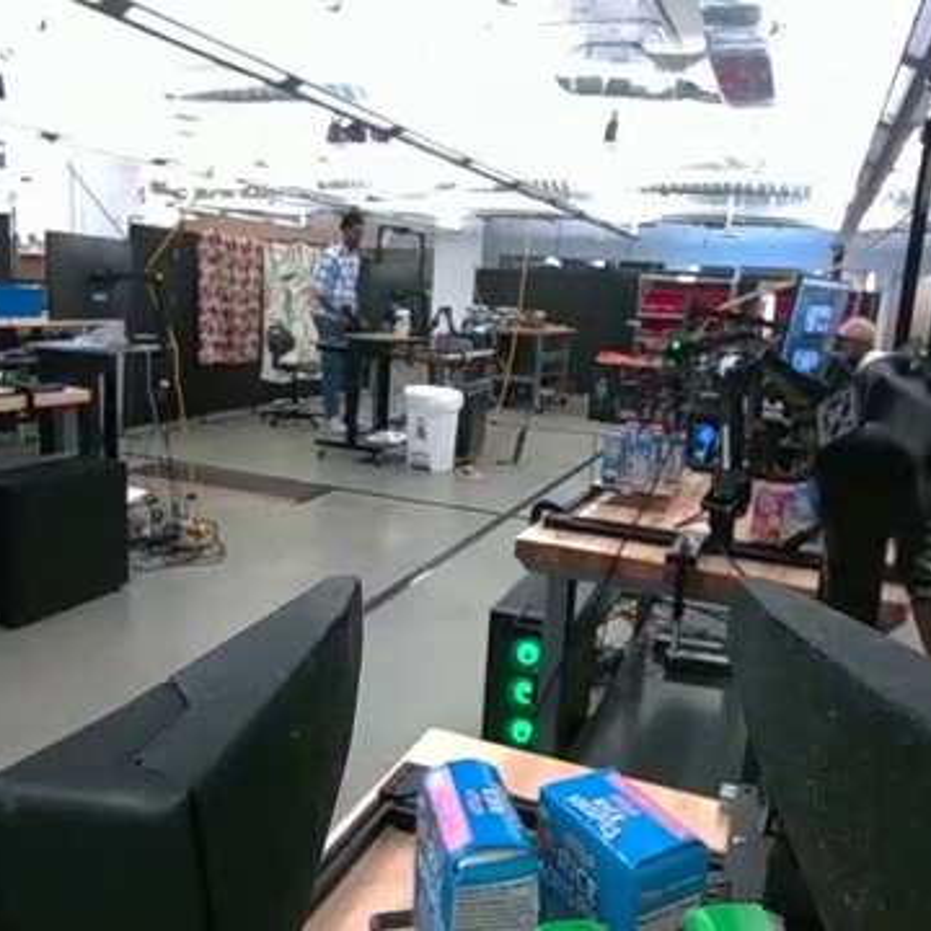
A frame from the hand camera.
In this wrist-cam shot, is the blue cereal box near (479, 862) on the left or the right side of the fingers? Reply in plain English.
Should be left.
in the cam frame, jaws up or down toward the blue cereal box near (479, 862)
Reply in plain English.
It's down.
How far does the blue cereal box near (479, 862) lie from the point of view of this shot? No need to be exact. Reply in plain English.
Its depth is about 33 cm.
